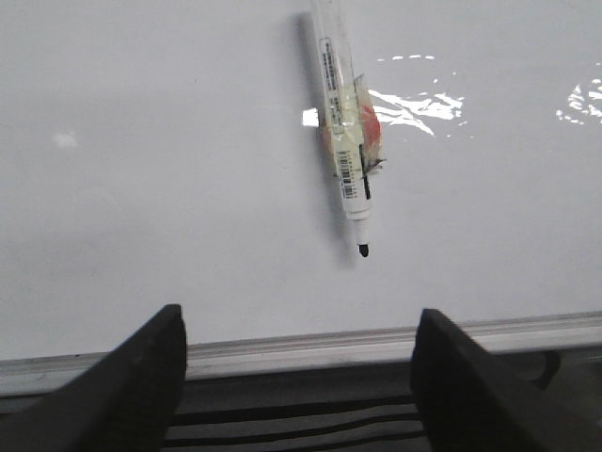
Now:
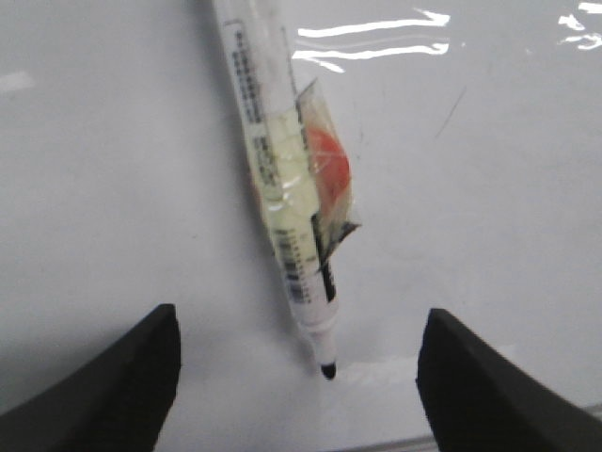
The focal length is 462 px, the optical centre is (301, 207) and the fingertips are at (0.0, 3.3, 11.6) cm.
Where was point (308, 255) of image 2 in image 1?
[357, 167]
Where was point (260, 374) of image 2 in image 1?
[319, 260]
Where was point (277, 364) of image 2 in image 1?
[331, 256]
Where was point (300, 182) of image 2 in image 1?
[354, 124]
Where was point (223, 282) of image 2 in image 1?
[300, 198]
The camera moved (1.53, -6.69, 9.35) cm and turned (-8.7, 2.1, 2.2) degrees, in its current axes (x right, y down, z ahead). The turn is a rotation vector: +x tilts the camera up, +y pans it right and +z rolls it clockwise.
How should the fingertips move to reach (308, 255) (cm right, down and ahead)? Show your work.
In image 1: (357, 167)
Lens distortion: small
Corrected for the turn = (357, 167) rotated by (8.7, -2.1, -2.2) degrees = (338, 93)
Shift in y = 93 − 255 = -162 px
Pixels from centre = 93 − 207 = -114 px
Depth = (focal length × move down − pixels from centre × move ahead) / shift = (462 × (-6.69) − (-114) × 9.35) / (-162) = (-3090.78 − (-1065.9)) / (-162) = -2024.88 / (-162) = 12.5 cm
Right of the camera = (x − centre x) × depth / focal length = (308 − 301) × 12.5 / 462 = 0.2 cm
Down from the camera = (y − centre y) × depth / focal length = (255 − 207) × 12.5 / 462 = 1.3 cm
From the fingertips = (right, down, depth) − fingertips = (0.2, 1.3, 12.5) − (0.0, 3.3, 11.6) = (0.2, -2.0, 0.9) cm
Between the fingers? no
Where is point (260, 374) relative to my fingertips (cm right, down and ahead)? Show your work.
In image 1: (319, 260)
Lens distortion: small
Corrected for the turn = (319, 260) rotated by (8.7, -2.1, -2.2) degrees = (303, 189)
Shift in y = 189 − 374 = -185 px
Pixels from centre = 189 − 207 = -18 px
Depth = (focal length × move down − pixels from centre × move ahead) / shift = (462 × (-6.69) − (-18) × 9.35) / (-185) = (-3090.78 − (-168.3)) / (-185) = -2922.48 / (-185) = 15.8 cm
Right of the camera = (x − centre x) × depth / focal length = (260 − 301) × 15.8 / 462 = -1.4 cm
Down from the camera = (y − centre y) × depth / focal length = (374 − 207) × 15.8 / 462 = 5.7 cm
From the fingertips = (right, down, depth) − fingertips = (-1.4, 5.7, 15.8) − (0.0, 3.3, 11.6) = (-1.4, 2.4, 4.2) cm
Between the fingers? no
